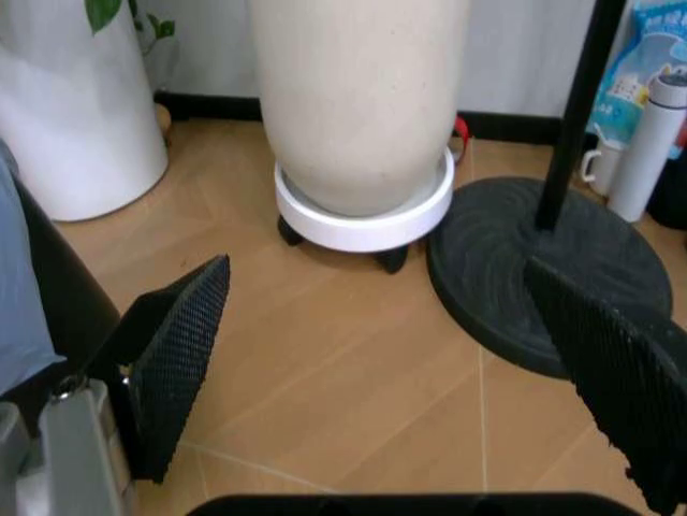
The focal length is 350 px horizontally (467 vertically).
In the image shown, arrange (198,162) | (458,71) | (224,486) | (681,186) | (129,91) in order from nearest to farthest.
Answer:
1. (224,486)
2. (458,71)
3. (681,186)
4. (129,91)
5. (198,162)

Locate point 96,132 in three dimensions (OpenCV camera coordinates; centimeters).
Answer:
(-57.3, -22.3, 80.7)

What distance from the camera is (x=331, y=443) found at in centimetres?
50.4

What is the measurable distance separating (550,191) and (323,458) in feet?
1.714

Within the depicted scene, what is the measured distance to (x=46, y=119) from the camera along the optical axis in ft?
2.465

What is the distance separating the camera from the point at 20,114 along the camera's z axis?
2.428ft

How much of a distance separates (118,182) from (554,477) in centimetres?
102.4

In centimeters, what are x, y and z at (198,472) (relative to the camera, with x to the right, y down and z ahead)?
(-20.1, 22.6, 48.7)

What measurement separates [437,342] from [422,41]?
1.197ft

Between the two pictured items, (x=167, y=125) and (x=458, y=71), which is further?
(x=167, y=125)

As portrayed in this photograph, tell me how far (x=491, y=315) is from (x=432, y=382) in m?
0.135

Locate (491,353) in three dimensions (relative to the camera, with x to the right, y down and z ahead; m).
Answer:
(0.258, 0.119, 0.586)

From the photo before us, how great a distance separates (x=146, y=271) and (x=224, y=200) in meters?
0.238

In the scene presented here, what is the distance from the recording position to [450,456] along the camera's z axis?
0.487 meters

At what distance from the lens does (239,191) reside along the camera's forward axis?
0.929 metres

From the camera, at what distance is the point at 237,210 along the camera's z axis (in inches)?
34.58

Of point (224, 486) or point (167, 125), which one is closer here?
point (224, 486)

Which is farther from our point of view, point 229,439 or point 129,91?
point 129,91

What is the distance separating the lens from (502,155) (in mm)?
967

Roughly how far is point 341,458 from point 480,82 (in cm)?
85.3

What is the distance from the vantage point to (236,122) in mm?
1198

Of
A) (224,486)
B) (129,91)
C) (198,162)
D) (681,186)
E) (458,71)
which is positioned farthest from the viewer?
(198,162)

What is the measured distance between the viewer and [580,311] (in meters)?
0.095
